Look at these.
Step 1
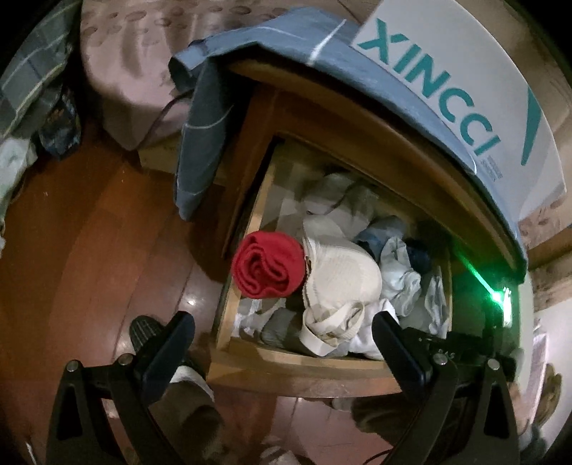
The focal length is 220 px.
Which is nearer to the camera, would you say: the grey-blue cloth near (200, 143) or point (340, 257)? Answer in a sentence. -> The nearer one is the grey-blue cloth near (200, 143).
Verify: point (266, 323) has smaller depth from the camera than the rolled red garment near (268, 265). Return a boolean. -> false
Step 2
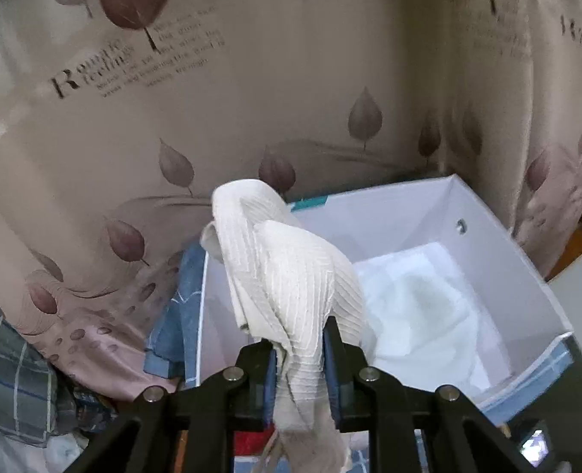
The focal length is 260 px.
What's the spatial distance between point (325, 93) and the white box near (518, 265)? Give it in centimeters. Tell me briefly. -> Somewhere around 32.4 cm.
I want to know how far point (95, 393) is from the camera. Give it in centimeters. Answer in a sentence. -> Its depth is about 57.8 cm.
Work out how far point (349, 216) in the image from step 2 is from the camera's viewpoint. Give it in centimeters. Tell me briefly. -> 29.6 cm, roughly.
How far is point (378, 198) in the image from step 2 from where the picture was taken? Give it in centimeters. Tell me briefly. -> About 28.4 cm.
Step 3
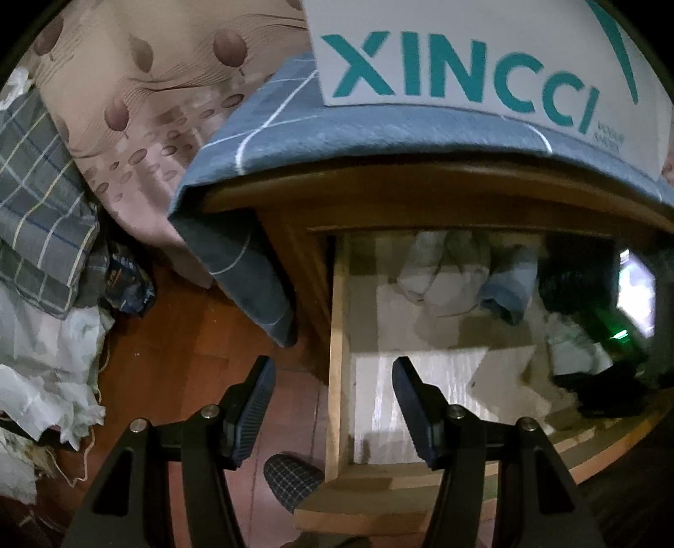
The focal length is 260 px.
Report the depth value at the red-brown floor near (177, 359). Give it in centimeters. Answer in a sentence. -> It's roughly 57.8 cm from the lens.
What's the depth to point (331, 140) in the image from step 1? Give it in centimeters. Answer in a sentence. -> I'd say 16.6 cm.
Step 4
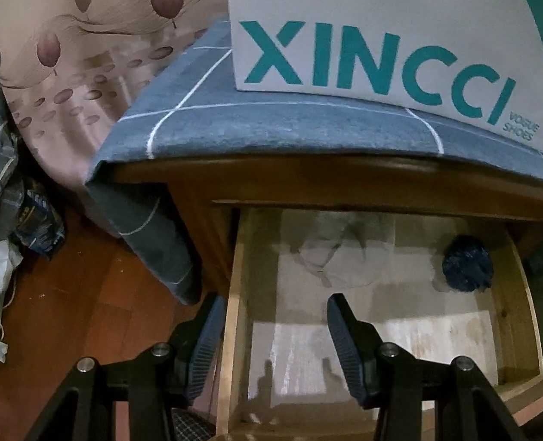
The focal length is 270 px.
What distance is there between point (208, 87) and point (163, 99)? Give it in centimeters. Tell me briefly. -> Best guess: 2.8 cm.
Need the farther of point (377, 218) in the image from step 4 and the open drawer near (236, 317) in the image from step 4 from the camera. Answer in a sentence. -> I think point (377, 218) in the image from step 4.
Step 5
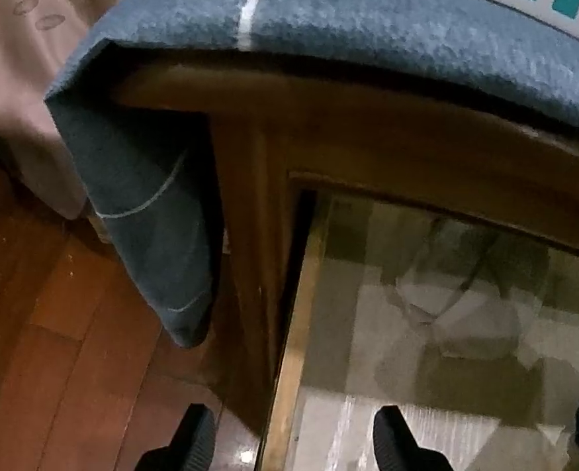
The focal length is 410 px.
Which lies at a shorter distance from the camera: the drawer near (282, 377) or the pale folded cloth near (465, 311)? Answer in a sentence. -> The nearer one is the drawer.
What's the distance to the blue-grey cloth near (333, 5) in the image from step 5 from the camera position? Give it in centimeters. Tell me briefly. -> Approximately 6.5 cm.
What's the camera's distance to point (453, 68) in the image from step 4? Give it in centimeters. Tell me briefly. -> 9.9 cm from the camera.
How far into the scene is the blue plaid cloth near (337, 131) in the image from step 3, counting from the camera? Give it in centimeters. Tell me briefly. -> Roughly 8.1 cm.
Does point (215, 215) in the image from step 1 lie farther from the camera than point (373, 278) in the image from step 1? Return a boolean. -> true
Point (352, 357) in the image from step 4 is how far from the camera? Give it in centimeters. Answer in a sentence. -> It's about 7.6 cm away.
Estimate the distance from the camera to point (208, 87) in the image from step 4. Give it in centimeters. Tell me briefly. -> Somewhere near 14.1 cm.
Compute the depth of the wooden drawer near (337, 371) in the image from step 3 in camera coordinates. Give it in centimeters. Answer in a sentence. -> That's 19.7 cm.
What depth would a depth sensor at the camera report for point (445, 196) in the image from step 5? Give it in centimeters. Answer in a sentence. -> The depth is 14.7 cm.
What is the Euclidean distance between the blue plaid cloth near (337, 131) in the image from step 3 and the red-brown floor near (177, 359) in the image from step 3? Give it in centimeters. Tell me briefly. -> Approximately 68.7 cm.
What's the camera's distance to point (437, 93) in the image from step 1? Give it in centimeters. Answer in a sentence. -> Point (437, 93) in the image from step 1 sits about 11.3 cm away.
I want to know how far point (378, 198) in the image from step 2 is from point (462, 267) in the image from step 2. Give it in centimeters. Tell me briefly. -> approx 15.4 cm
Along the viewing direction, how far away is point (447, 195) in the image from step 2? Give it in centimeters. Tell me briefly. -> Maybe 29.2 cm.
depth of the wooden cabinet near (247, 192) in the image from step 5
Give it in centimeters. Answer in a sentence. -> I'd estimate 16.9 cm.
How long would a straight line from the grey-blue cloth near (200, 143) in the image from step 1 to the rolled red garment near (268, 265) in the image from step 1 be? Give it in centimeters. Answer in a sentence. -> That's roughly 12.0 cm.
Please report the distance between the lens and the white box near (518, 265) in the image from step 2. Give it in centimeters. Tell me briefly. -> 18.7 cm, roughly.
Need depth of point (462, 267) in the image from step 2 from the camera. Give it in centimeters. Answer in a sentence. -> The camera is 29.7 cm from point (462, 267) in the image from step 2.
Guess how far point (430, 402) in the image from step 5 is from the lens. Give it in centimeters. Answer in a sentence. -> It's 24.0 cm away.
